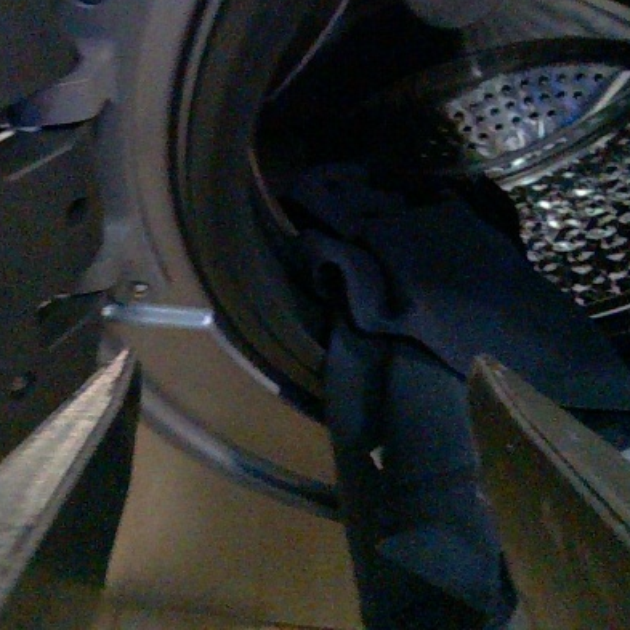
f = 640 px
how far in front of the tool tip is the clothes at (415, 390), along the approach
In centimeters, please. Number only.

19.0

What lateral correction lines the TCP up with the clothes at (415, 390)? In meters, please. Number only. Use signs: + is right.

+0.089

